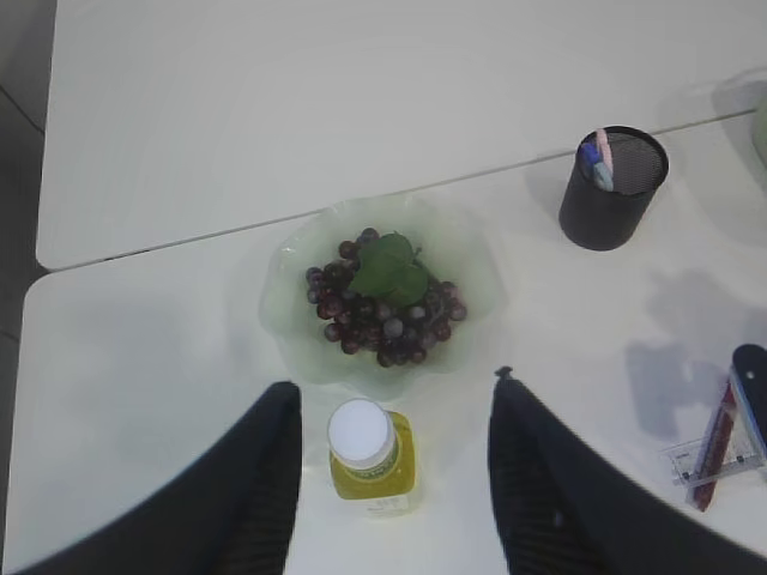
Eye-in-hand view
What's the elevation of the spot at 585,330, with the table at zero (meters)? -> about 0.000 meters
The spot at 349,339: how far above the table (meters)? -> about 0.031 meters
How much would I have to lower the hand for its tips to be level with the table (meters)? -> about 0.438 meters
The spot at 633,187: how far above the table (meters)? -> about 0.073 meters
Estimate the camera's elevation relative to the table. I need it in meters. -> about 0.559 meters
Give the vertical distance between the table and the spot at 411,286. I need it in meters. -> about 0.056 meters
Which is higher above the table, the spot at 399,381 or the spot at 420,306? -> the spot at 420,306
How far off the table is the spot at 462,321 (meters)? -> about 0.027 meters
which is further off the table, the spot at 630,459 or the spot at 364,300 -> the spot at 364,300
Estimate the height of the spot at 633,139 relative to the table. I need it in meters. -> about 0.098 meters
